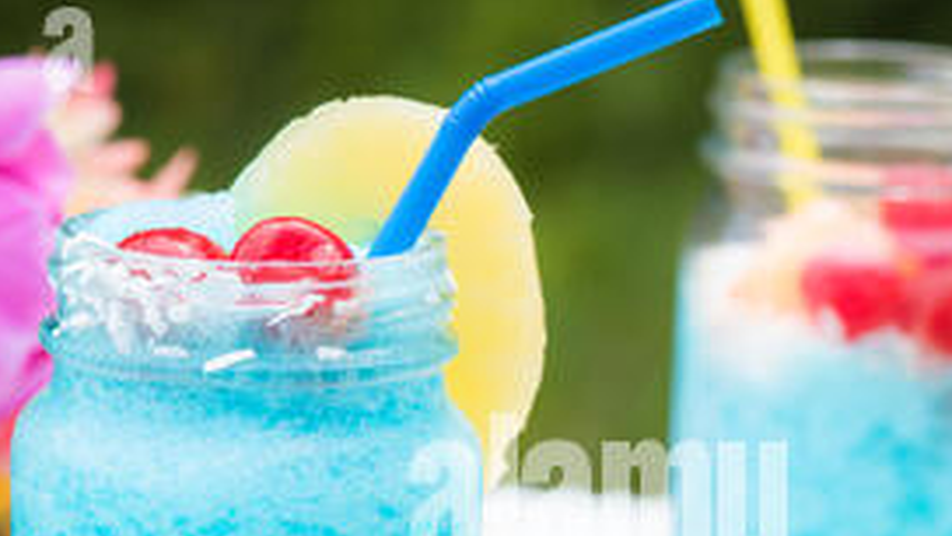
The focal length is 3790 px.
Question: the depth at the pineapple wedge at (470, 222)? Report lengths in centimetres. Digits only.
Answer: 67.3

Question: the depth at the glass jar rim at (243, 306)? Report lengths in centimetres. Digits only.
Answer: 62.1

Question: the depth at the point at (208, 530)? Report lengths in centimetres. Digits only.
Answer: 62.0

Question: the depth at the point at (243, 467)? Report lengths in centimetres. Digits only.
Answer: 62.0

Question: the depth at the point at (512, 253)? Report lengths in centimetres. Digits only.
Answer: 67.4

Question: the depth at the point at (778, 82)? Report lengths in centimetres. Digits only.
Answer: 84.7

